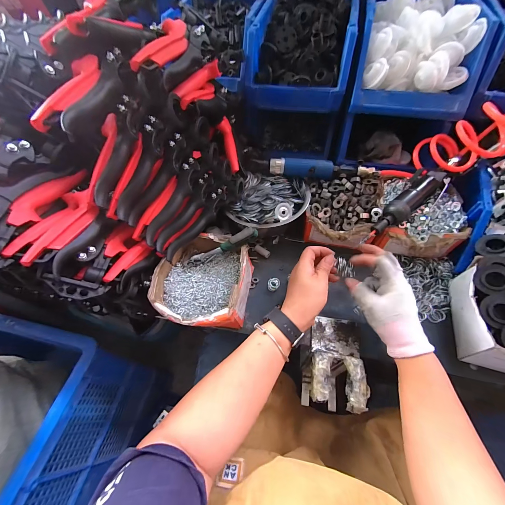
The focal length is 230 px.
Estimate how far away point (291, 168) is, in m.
0.461
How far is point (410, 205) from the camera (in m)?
0.398
